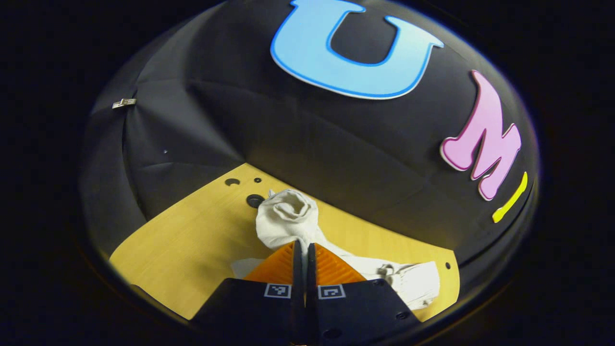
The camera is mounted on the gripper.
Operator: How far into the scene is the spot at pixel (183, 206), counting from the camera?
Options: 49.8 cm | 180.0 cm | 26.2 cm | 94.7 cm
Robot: 26.2 cm
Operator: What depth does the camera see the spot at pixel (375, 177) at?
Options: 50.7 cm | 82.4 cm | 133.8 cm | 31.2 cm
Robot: 31.2 cm
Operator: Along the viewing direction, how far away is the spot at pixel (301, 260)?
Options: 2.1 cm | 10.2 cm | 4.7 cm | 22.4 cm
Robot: 10.2 cm
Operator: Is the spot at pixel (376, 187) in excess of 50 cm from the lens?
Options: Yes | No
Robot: No
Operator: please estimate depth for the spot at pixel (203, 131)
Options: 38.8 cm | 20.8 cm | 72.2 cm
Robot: 38.8 cm
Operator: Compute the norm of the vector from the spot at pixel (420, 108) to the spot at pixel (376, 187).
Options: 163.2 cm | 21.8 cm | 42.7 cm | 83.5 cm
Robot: 21.8 cm
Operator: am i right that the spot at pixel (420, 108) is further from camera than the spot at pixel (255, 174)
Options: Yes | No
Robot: No
